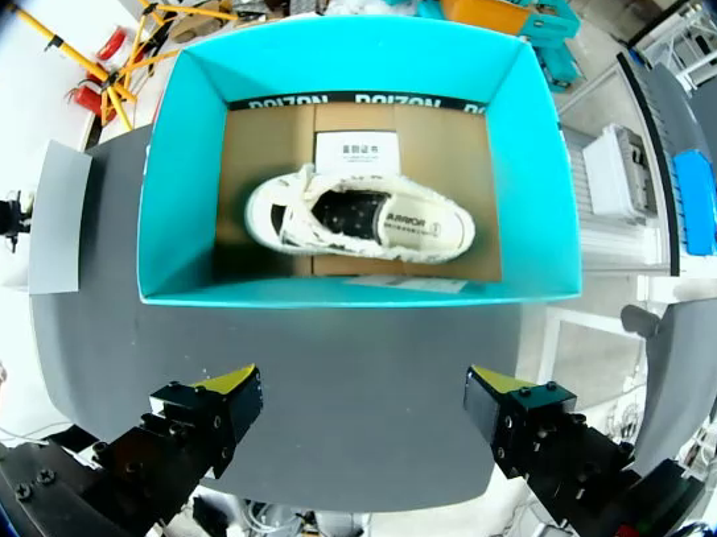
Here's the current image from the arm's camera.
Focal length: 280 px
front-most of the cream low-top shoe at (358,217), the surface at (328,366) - the cream low-top shoe at (358,217)
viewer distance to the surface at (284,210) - 28.4 centimeters
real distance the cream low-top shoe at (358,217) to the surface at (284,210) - 7.9 centimeters
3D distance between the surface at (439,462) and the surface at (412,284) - 30.5 centimeters
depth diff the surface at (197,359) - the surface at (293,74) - 6.9 centimeters
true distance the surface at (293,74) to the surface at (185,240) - 24.0 centimeters
